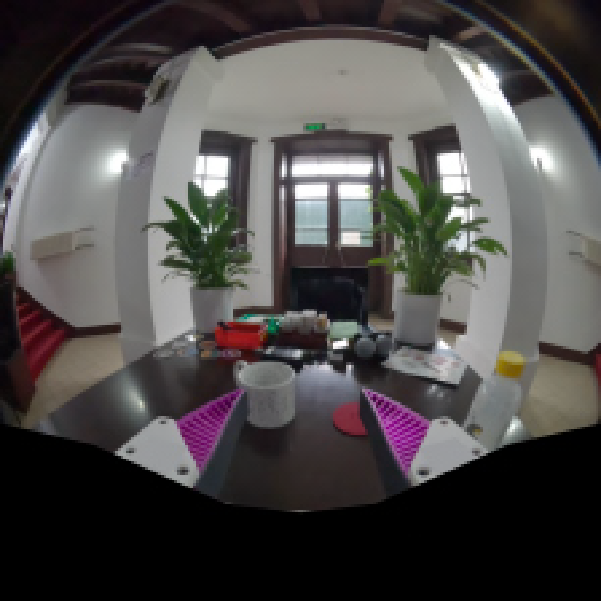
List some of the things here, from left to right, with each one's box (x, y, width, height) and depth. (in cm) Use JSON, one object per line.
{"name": "potted green plant", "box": [142, 182, 113, 151], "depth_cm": 67.0}
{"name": "white plant pot", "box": [190, 287, 43, 46], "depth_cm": 74.6}
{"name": "red tray", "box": [215, 322, 53, 27], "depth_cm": 64.0}
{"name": "white mug", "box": [233, 360, 62, 69], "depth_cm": 31.9}
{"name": "black chair", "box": [292, 276, 76, 51], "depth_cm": 112.6}
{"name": "red round coaster", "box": [333, 402, 35, 35], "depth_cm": 35.3}
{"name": "potted green plant", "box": [368, 166, 139, 180], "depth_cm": 64.3}
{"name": "white plant pot", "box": [394, 290, 49, 56], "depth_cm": 64.3}

